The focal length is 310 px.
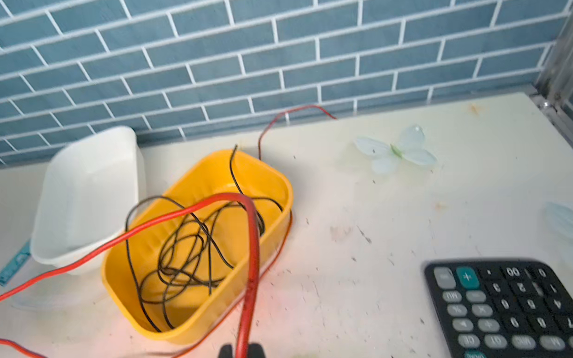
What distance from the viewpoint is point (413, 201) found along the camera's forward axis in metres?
0.453

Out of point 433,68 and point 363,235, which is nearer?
point 363,235

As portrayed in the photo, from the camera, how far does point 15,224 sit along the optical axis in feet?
1.672

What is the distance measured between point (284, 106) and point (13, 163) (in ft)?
2.147

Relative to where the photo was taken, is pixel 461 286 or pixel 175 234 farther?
pixel 175 234

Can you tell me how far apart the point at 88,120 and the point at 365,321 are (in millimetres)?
601

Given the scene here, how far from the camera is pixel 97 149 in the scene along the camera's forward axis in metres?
0.546

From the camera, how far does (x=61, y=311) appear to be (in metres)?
0.397

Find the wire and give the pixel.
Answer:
(254, 257)

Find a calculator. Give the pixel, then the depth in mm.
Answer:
(528, 333), 324 mm

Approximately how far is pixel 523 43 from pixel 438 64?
0.374 feet

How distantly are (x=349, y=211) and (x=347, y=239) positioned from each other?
4.1 cm

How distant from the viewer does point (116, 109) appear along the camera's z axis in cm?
57.6

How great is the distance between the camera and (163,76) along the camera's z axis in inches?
21.01

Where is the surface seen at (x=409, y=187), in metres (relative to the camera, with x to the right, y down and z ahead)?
(0.164, 0.012, 0.469)

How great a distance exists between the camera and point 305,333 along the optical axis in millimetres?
358

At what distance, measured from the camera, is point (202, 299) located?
0.386m

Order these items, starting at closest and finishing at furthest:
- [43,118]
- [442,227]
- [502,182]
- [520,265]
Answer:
1. [520,265]
2. [442,227]
3. [502,182]
4. [43,118]

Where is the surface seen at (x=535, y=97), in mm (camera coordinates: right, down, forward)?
(385, -122, 568)
